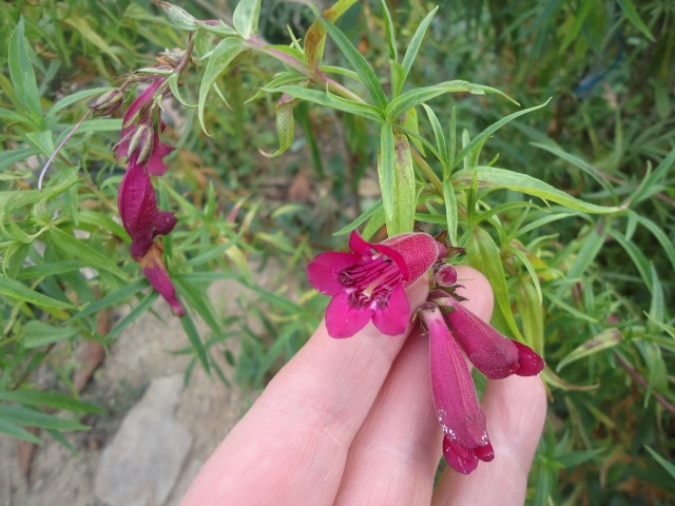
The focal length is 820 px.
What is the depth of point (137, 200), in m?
0.19
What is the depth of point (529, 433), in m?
0.24
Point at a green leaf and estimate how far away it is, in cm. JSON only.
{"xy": [524, 187], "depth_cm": 17.7}
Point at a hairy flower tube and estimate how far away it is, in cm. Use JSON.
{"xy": [455, 396], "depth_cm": 18.7}
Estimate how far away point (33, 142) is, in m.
0.20
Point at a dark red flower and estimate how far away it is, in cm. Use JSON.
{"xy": [371, 281], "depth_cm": 18.9}
